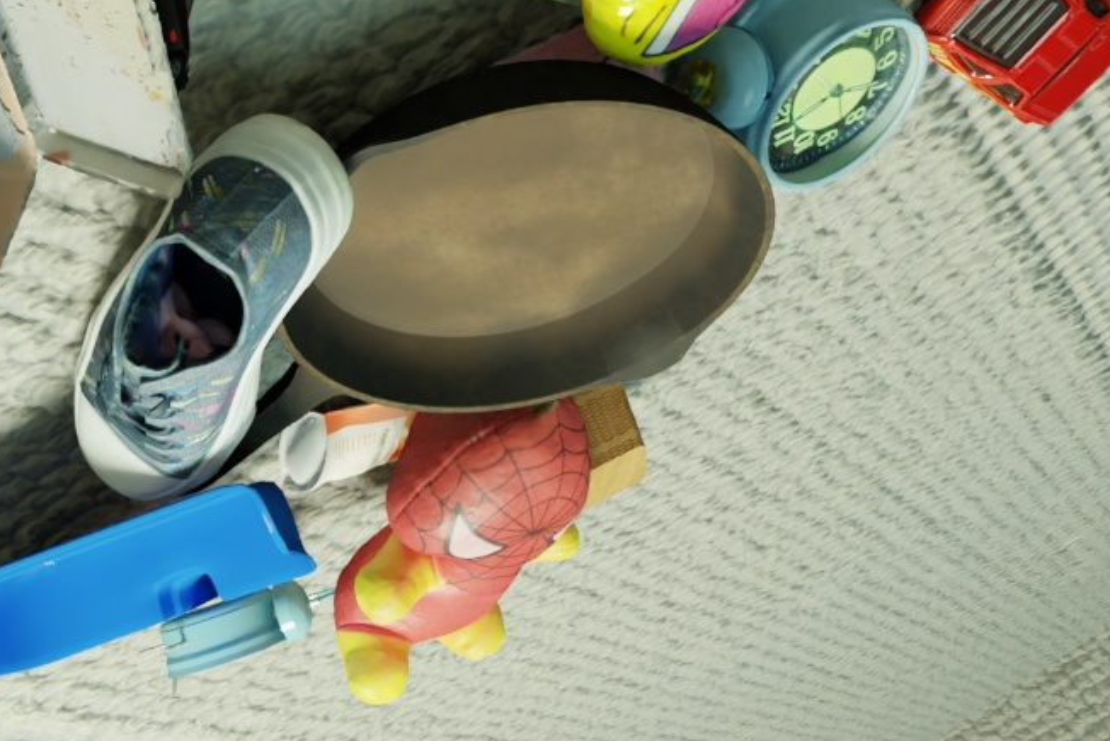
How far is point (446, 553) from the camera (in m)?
0.83
